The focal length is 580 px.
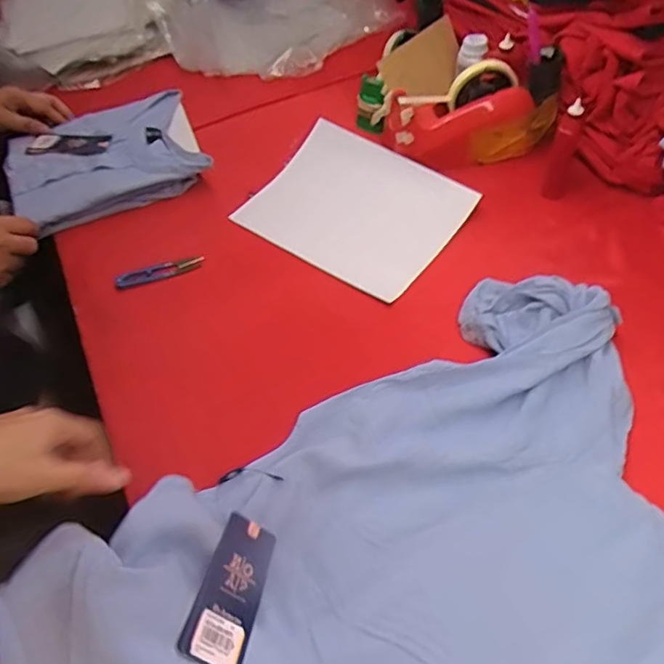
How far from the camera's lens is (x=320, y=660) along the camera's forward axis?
429 millimetres

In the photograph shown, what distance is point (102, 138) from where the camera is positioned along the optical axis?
811 mm

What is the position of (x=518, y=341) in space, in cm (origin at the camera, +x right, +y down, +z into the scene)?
(18.8, 1.0, 58.7)

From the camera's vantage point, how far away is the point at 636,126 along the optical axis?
68.9cm

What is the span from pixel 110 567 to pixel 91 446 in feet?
0.323

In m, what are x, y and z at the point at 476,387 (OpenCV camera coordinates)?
(0.141, 0.054, 0.568)

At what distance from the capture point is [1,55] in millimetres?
955

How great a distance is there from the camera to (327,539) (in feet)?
1.593

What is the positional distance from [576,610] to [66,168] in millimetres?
777

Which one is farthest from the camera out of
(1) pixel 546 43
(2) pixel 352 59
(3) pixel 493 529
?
(2) pixel 352 59

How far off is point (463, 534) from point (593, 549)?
106 millimetres

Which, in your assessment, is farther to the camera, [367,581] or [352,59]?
[352,59]

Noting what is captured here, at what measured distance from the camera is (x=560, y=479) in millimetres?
517

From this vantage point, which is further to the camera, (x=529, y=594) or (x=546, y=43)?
(x=546, y=43)

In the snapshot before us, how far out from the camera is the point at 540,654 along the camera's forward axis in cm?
44.0

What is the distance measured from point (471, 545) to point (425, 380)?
0.158 m

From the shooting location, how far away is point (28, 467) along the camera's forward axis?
15.78 inches

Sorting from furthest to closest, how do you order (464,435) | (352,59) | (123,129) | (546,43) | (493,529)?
(352,59) > (123,129) > (546,43) > (464,435) > (493,529)

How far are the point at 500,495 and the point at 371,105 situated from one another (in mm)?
562

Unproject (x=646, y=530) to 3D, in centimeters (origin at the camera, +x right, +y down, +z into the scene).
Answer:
(26.3, 16.6, 48.5)

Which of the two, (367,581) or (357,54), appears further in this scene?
(357,54)

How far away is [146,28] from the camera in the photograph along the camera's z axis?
1.006 metres

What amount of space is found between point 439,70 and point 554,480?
61.3 cm
